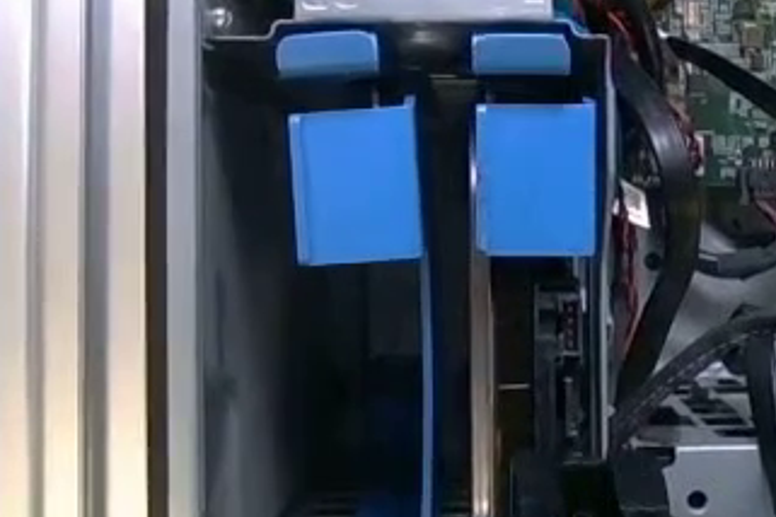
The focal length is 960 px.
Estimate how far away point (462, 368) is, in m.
0.187
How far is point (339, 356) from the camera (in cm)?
29.7
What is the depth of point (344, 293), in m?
0.297
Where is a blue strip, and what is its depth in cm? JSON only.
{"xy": [501, 54], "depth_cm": 16.0}
